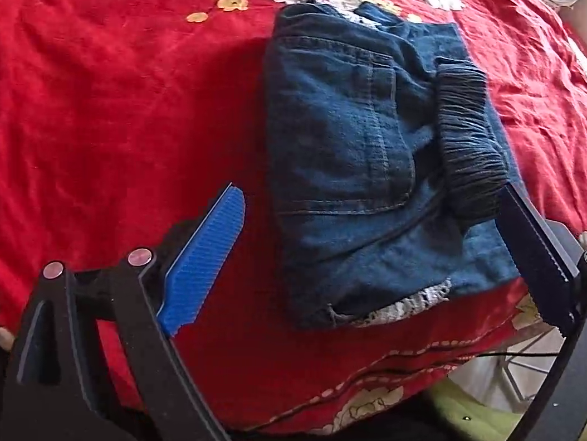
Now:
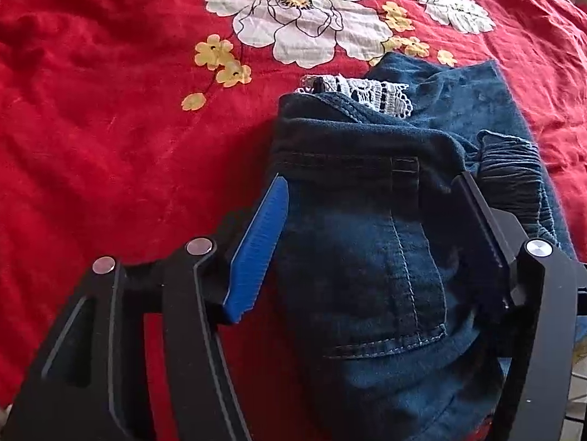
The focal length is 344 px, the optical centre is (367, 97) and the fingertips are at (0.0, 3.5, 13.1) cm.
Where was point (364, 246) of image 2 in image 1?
[346, 114]
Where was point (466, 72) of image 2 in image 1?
[430, 27]
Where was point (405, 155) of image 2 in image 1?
[381, 52]
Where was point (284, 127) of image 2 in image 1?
[285, 20]
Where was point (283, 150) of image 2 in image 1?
[282, 36]
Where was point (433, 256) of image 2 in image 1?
[401, 134]
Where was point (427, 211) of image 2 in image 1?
[399, 99]
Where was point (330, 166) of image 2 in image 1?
[321, 46]
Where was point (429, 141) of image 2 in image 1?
[398, 45]
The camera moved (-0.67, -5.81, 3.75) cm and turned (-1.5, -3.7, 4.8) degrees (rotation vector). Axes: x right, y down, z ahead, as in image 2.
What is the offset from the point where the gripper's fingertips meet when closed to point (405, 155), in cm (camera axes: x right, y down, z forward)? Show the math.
Same point in image 1: (381, 52)
Lens distortion: small
Without the rotation = (381, 52) rotated by (1.5, 3.7, -4.8) degrees = (399, 41)
Shift in y = 41 − 155 = -114 px
Pixels from centre = 41 − 97 = -56 px
Depth = (focal length × move down − pixels from centre × move ahead) ÷ shift = (344 × (-5.81) − (-56) × 3.75) ÷ (-114) = (-1998.64 − (-210)) ÷ (-114) = -1788.64 ÷ (-114) = 15.7 cm
Right of the camera = (x − centre x) × depth ÷ focal length = (405 − 367) × 15.7 ÷ 344 = 1.7 cm
Down from the camera = (y − centre y) × depth ÷ focal length = (155 − 97) × 15.7 ÷ 344 = 2.6 cm
From the fingertips = (right, down, depth) − fingertips = (1.7, 2.6, 15.7) − (0.0, 3.5, 13.1) = (1.7, -0.9, 2.6) cm
Between the fingers? no
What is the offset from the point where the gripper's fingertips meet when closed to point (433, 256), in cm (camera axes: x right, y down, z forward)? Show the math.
Same point in image 1: (401, 134)
Lens distortion: too large to triangulate
Depth by eye ≈ 13.9 cm
Right of the camera ≈ 2.9 cm
Down from the camera ≈ 7.0 cm
From the fingertips = (right, down, depth) − fingertips = (2.9, 7.0, 13.9) − (0.0, 3.5, 13.1) = (2.9, 3.5, 0.8) cm
Between the fingers? no
